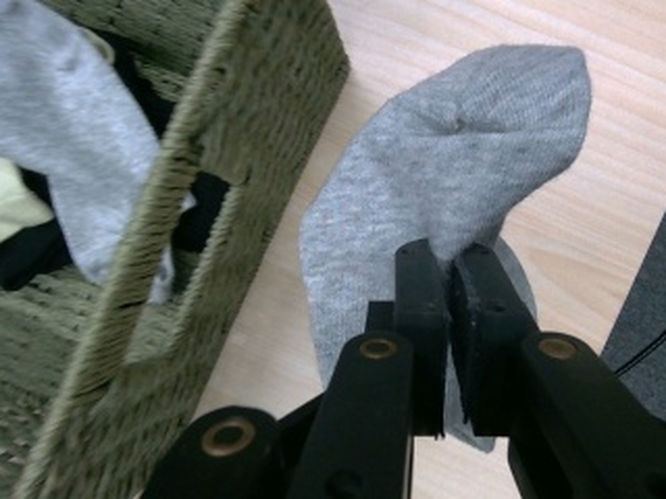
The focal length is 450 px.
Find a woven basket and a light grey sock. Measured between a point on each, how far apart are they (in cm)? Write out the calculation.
Woven basket: pixel (88, 364), depth ≈ 14.4 cm
Light grey sock: pixel (50, 113), depth ≈ 20.8 cm
Difference across the image ≈ 11.8 cm
Depth difference = 20.8 - 14.4 = 6.4 cm
Total distance = √(difference across the image² + depth difference²) = √(11.8² + 6.4²) = 13.4 cm
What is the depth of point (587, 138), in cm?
24.9
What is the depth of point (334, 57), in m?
0.225
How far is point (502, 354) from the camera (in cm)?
7.9
